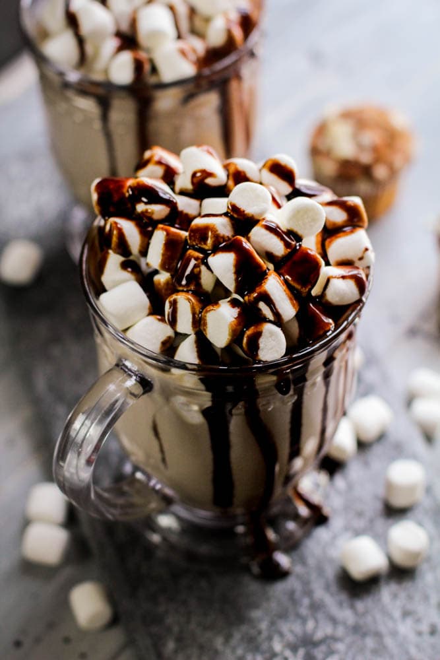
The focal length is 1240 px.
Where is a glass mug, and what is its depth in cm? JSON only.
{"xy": [202, 430], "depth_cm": 34.1}
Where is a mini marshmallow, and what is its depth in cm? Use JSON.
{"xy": [237, 265], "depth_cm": 32.4}
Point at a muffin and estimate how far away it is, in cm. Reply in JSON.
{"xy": [363, 154], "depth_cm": 54.0}
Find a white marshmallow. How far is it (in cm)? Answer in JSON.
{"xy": [340, 285], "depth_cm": 33.0}
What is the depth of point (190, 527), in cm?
42.5
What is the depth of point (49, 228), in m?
0.526
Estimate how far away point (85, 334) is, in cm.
47.9
